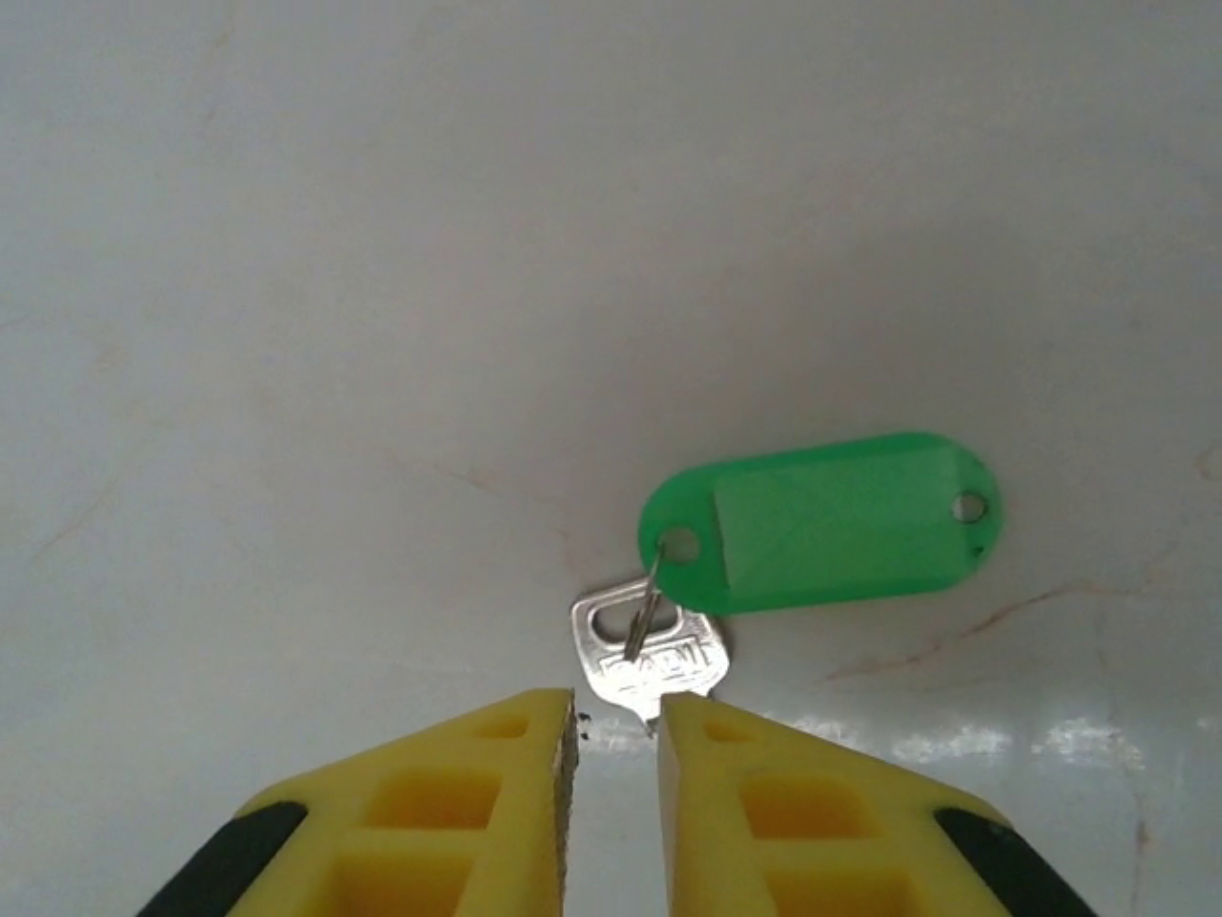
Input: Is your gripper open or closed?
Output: My gripper is partly open, with a gap between its fingers.
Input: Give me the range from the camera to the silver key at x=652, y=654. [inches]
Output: 4.7
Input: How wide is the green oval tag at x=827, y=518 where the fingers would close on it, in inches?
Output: 0.9
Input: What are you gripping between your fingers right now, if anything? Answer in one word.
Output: Nothing
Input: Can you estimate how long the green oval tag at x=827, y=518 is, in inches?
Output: 2.0
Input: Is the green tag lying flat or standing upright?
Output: Lying flat
